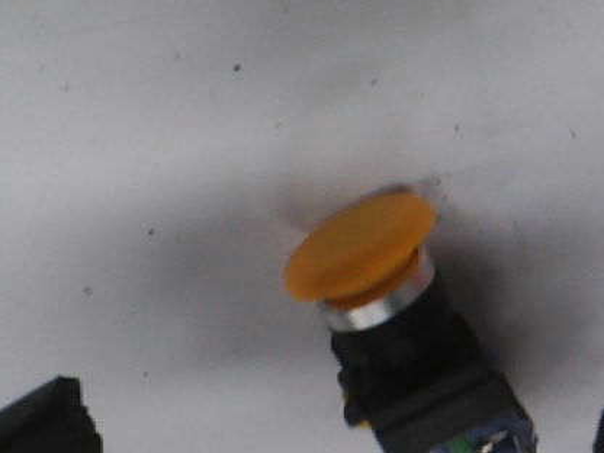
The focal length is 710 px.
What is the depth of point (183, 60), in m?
0.172
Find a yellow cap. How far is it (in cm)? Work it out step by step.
Position in the image: (362, 251)
Endpoints: (293, 297), (430, 206)
Span in the image = sqrt((430 - 293)^2 + (297 - 206)^2) = 164 px
Real span ≈ 3.8 cm
Depth = focal length * real span / span in the image = 710 * 3.8 / 164 = 16.5 cm
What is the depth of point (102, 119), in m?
0.175
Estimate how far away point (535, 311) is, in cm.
19.7
